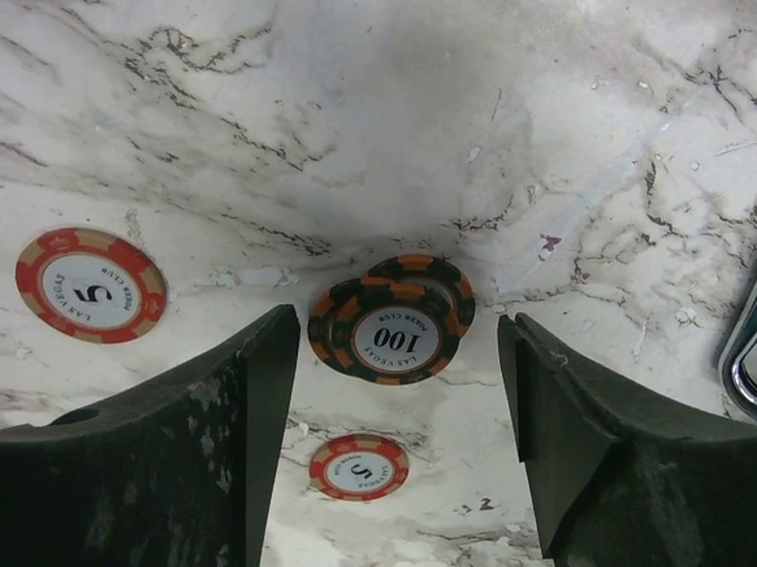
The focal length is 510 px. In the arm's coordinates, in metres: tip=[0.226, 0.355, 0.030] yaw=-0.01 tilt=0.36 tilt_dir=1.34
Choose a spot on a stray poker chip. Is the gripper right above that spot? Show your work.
Stray poker chip: at (85, 281)
Spot straight below the gripper: (399, 313)
Gap right in the picture ~ -0.091 m
Gap up in the picture ~ 0.013 m
Picture right, in the arm's axes = (cos(yaw), sin(yaw)) = (cos(-0.01), sin(-0.01)) = (1.000, -0.010)
Picture up, in the arm's axes = (-sin(yaw), cos(yaw)) = (0.010, 1.000)
Move = gap right * picture right + gap up * picture up = -0.091 * (1.000, -0.010) + 0.013 * (0.010, 1.000) = (-0.091, 0.014) m
New position = tip + move = (0.226, 0.355) + (-0.091, 0.014) = (0.135, 0.369) m
Distance to move = sqrt((-0.091)**2 + 0.014**2) = 0.092 m
Lined up (within 0.02 m)? 0.092 >= 0.02, so no
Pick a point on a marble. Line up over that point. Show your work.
Marble: at (591, 124)
Spot straight below the gripper: (399, 313)
Gap right in the picture ~ 0.053 m
Gap up in the picture ~ 0.054 m
Picture right, in the arm's axes = (cos(yaw), sin(yaw)) = (cos(-0.01), sin(-0.01)) = (1.000, -0.010)
Picture up, in the arm's axes = (-sin(yaw), cos(yaw)) = (0.010, 1.000)
Move = gap right * picture right + gap up * picture up = 0.053 * (1.000, -0.010) + 0.054 * (0.010, 1.000) = (0.054, 0.053) m
New position = tip + move = (0.226, 0.355) + (0.054, 0.053) = (0.280, 0.408) m
Distance to move = sqrt(0.054**2 + 0.053**2) = 0.076 m
Lined up before moving (within 0.02 m)? 0.076 >= 0.02, so no
